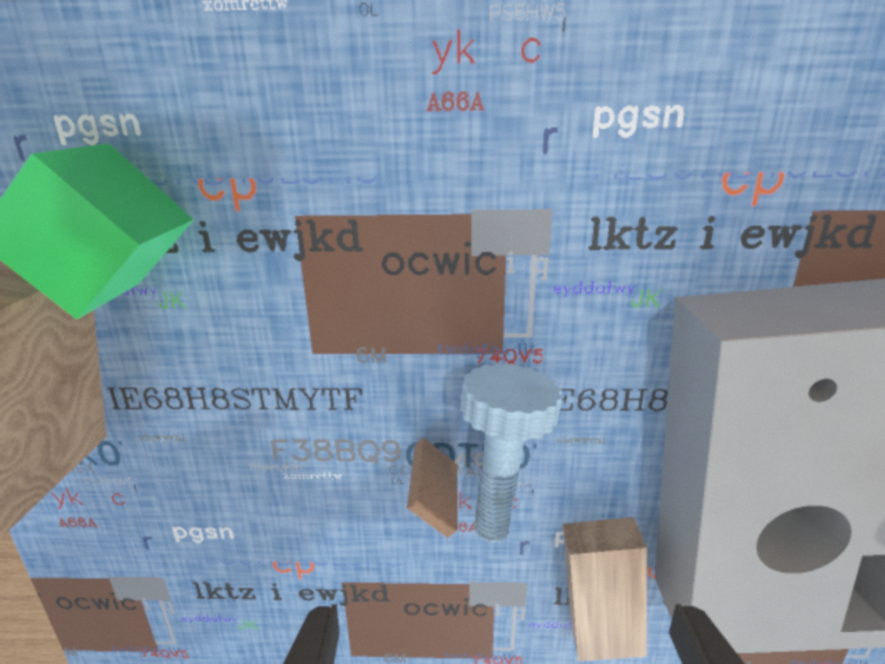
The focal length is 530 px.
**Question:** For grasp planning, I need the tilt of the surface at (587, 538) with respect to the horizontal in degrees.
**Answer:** 90°

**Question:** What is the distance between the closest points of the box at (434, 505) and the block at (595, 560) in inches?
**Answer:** 3.0 in

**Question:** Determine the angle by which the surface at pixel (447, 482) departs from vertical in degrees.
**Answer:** 0°

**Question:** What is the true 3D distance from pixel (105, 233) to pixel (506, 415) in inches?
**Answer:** 7.1 in

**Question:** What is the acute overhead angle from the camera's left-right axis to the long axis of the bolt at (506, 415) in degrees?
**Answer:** 86°

